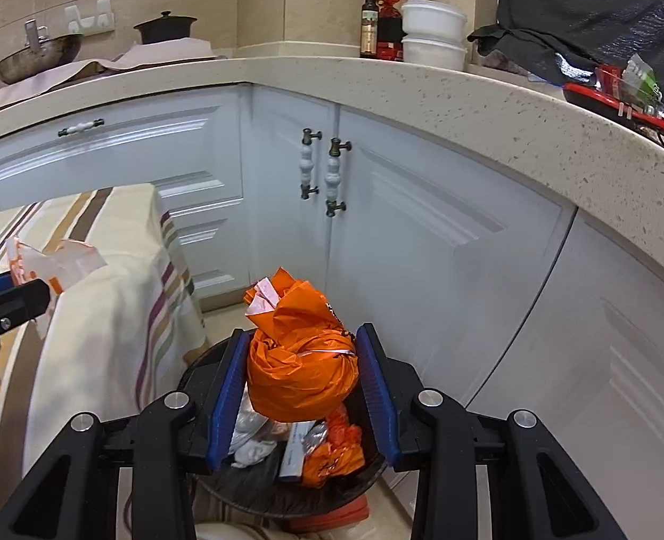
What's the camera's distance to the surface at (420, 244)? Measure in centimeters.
~36 centimeters

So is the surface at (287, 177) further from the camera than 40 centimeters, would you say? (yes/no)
yes

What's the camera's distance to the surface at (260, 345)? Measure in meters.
~0.11 meters

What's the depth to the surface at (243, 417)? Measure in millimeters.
~385 millimeters

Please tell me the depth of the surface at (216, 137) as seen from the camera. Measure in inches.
~28 inches

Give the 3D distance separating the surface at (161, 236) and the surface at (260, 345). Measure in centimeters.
~32 centimeters

